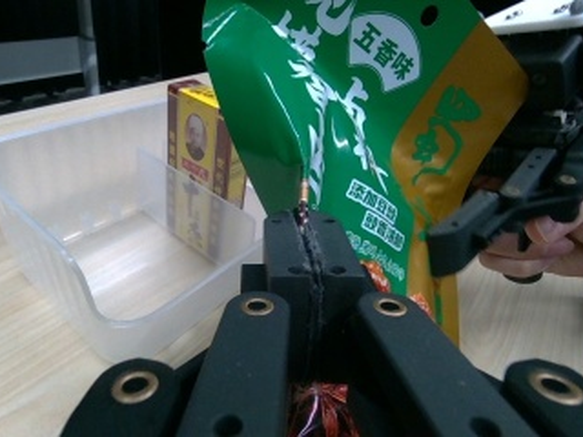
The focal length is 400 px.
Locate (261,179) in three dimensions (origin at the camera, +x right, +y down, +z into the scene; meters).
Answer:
(-0.010, -0.013, 0.135)

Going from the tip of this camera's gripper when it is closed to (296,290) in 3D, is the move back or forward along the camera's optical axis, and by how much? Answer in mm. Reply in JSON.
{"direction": "back", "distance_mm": 37}

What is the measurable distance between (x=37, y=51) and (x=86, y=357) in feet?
5.484

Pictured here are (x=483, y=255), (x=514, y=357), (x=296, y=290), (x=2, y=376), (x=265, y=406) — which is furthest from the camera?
(x=514, y=357)

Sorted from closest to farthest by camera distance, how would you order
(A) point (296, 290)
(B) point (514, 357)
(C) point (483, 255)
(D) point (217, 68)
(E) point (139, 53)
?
(A) point (296, 290) < (D) point (217, 68) < (C) point (483, 255) < (B) point (514, 357) < (E) point (139, 53)

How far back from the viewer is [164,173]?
295 millimetres

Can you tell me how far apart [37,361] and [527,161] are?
0.281 m

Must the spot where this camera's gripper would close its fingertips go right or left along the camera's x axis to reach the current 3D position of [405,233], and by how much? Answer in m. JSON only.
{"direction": "right", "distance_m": 0.043}

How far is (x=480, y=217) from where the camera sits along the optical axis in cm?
17.4

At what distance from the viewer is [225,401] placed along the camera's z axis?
4.8 cm

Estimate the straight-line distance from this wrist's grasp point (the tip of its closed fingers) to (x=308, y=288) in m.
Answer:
0.037

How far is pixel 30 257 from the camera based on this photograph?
0.221m

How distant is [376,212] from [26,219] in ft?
0.533

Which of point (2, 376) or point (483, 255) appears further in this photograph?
point (483, 255)

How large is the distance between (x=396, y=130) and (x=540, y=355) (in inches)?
9.17

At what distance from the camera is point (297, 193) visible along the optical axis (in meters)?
0.128

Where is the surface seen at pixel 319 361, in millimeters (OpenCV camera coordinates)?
(6, 29, 80)

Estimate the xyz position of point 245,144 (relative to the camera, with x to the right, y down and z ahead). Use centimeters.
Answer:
(-1.5, -2.4, 12.9)

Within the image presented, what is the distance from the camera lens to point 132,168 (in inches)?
12.53

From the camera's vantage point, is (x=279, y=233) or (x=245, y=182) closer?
(x=279, y=233)

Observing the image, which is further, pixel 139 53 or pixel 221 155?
pixel 139 53

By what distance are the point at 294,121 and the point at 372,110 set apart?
6.0 centimetres

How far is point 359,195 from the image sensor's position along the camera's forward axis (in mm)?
142

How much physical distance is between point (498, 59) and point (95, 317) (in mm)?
215

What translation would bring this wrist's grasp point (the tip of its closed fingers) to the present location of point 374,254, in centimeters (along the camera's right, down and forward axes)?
(2.9, 0.6, 3.5)

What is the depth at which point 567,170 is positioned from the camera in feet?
0.621

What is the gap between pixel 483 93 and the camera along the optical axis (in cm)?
17.5
